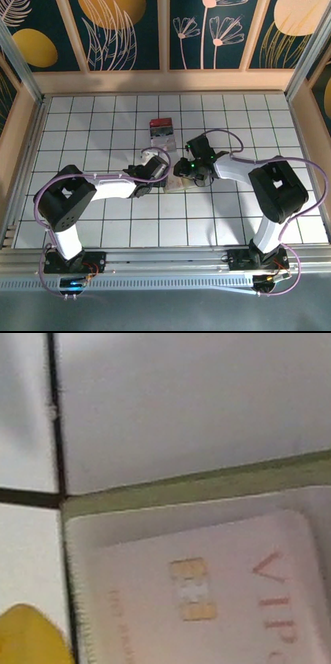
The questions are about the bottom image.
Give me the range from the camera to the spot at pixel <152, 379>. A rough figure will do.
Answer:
5in
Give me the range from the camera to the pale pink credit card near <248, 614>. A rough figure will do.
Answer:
5in
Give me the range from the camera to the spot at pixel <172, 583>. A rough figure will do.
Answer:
5in
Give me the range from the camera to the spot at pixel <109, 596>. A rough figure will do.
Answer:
6in
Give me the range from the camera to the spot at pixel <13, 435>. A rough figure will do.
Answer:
6in
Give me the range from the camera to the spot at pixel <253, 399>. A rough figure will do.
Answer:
4in
